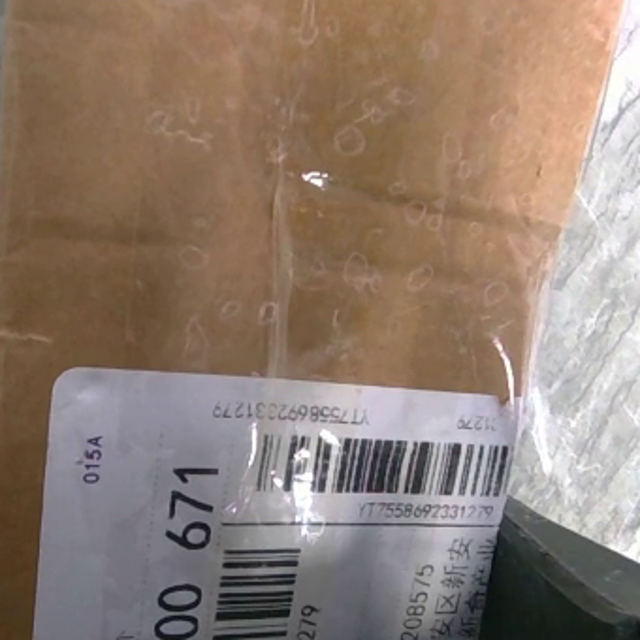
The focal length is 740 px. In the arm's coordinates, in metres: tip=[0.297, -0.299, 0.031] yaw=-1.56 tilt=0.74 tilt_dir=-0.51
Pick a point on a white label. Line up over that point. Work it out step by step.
White label: pixel (270, 546)
Going straight down, the gripper lands at: (218, 470)
Error right in the image ≈ -0.013 m (measured parallel to the ground, though from here the point appears right of the landing spot)
Error up in the image ≈ 0.010 m (measured parallel to the ground, though from here the point appears below the landing spot)
Image right, in the arm's axes = (cos(yaw), sin(yaw)) = (cos(-1.56), sin(-1.56)) = (0.011, -1.000)
Image up, in the arm's axes = (-sin(yaw), cos(yaw)) = (1.000, 0.011)
Move = error right * image right + error up * image up = -0.013 * (0.011, -1.000) + 0.010 * (1.000, 0.011) = (0.010, 0.013) m
New position = tip + move = (0.297, -0.299) + (0.010, 0.013) = (0.307, -0.286) m
Length of the move = sqrt(0.010^2 + 0.013^2) = 0.016 m
Lined up before moving (within 0.02 m)? 0.016 < 0.02, so yes
